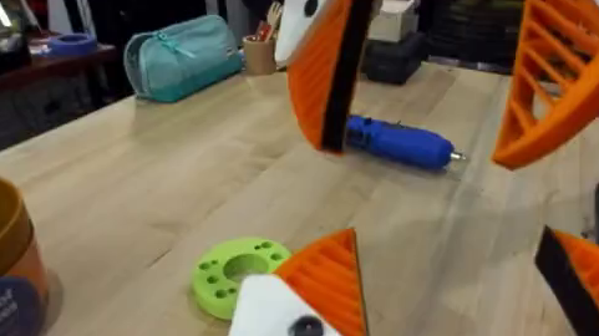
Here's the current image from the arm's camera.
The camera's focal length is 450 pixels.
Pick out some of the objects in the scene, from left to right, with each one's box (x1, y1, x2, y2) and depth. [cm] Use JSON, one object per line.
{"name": "blue tape roll", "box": [47, 34, 97, 56], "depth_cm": 121.5}
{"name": "teal pencil case", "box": [125, 15, 243, 102], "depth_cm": 71.8}
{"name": "green plastic ring", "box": [192, 238, 291, 320], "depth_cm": 38.2}
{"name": "brown cardboard canister", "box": [243, 36, 276, 75], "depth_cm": 83.5}
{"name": "blue screwdriver", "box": [346, 116, 467, 170], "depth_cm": 56.7}
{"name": "black box", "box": [361, 32, 426, 85], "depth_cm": 82.9}

